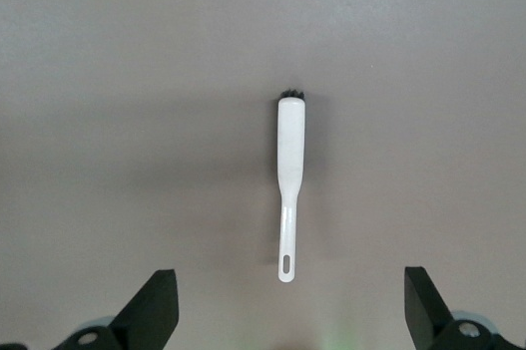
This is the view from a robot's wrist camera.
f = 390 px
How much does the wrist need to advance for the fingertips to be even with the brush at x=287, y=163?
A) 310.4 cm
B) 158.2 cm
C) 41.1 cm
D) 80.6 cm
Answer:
C
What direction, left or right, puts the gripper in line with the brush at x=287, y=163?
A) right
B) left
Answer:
B
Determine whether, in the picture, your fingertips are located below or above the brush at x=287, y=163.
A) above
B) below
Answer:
B
